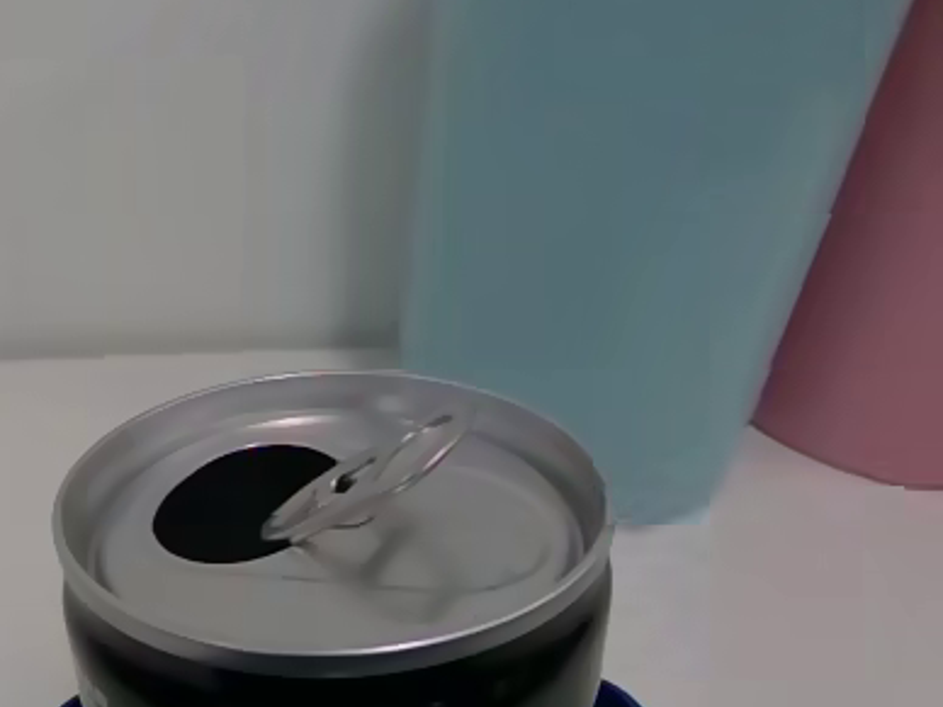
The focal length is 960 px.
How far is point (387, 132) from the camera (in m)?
0.428
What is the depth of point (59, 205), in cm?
41.0
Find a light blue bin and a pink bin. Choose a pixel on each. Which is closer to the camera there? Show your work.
Light blue bin: at (633, 151), depth ≈ 29.3 cm
Pink bin: at (859, 360), depth ≈ 39.6 cm
Comparison: 29.3 < 39.6
Closer: light blue bin
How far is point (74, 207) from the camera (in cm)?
41.2
